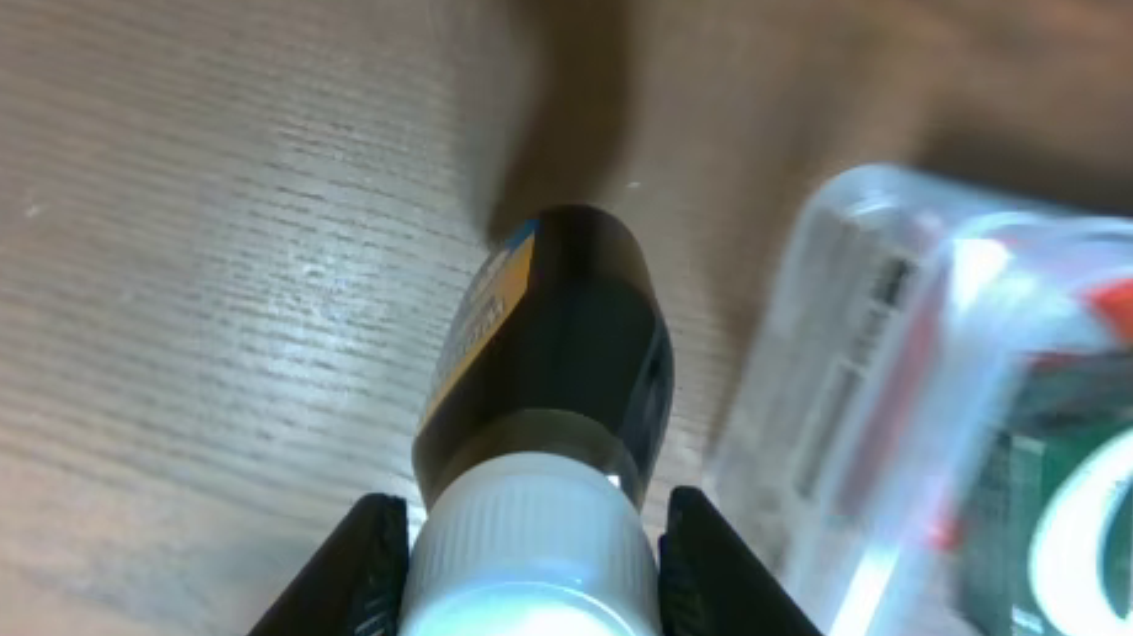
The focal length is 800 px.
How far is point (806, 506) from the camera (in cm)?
16.9
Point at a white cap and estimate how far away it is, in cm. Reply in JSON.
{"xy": [530, 605], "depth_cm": 7.1}
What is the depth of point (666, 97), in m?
0.204
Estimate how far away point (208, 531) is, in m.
0.241
